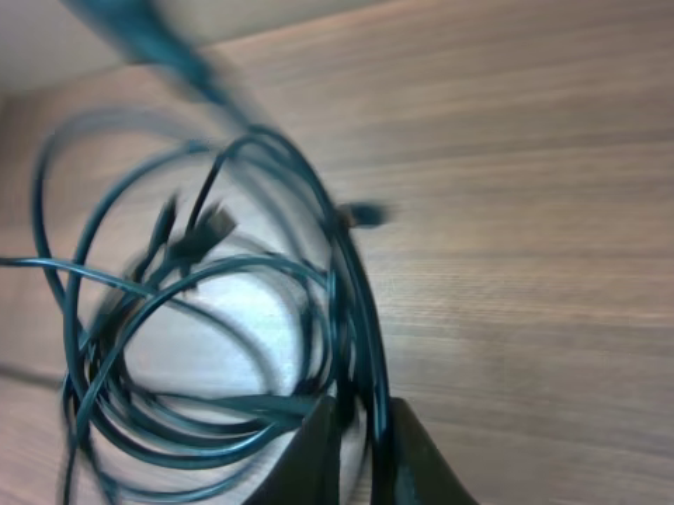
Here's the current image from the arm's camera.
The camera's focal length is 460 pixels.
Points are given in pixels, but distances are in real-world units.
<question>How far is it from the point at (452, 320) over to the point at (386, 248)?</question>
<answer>9.0 centimeters</answer>
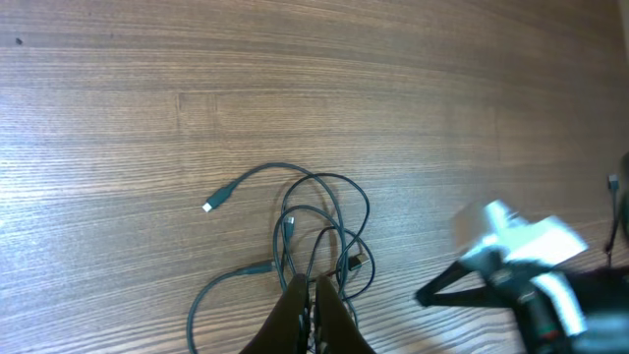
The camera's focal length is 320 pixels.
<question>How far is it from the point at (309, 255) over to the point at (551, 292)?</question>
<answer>22.9 centimeters</answer>
